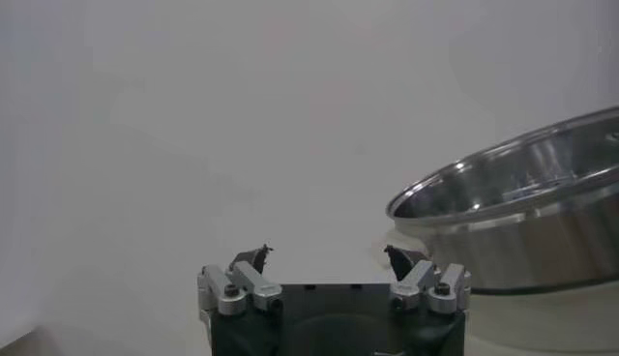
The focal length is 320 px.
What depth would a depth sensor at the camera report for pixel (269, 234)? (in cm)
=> about 59.0 centimetres
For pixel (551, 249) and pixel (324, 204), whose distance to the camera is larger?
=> pixel (324, 204)
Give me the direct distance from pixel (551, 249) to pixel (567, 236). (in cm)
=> about 1.3 centimetres
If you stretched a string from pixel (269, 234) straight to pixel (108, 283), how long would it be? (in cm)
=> about 29.9 centimetres
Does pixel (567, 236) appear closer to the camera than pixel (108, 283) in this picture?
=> yes
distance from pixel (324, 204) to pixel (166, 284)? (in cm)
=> about 32.3 centimetres
